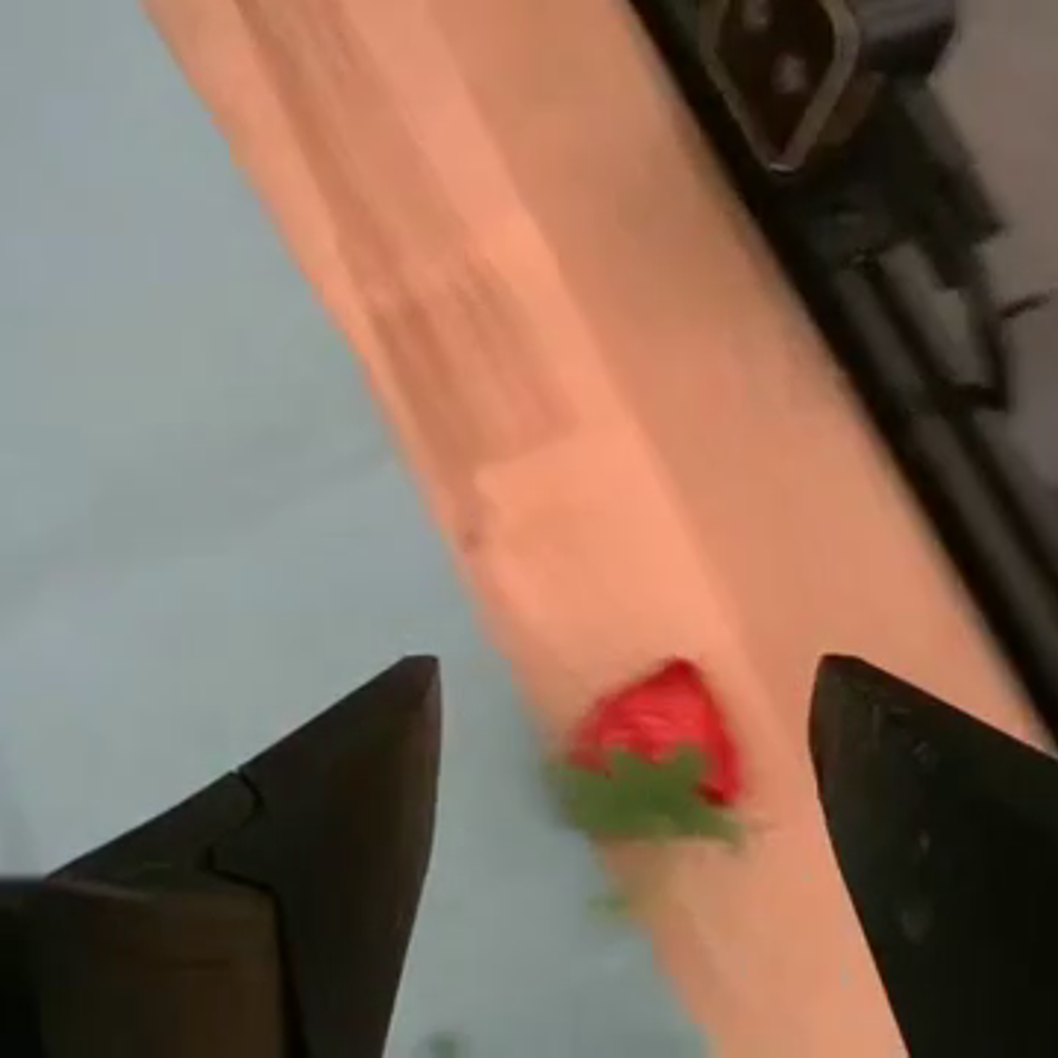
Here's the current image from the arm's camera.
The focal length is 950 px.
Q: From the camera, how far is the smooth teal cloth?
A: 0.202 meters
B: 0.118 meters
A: A: 0.202 meters
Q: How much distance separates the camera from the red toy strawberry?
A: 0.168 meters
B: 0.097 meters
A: A: 0.168 meters
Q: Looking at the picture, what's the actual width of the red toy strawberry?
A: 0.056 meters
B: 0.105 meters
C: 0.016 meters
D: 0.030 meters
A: D: 0.030 meters
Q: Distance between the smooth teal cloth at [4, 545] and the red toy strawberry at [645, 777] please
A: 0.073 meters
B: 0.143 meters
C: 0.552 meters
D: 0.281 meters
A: B: 0.143 meters
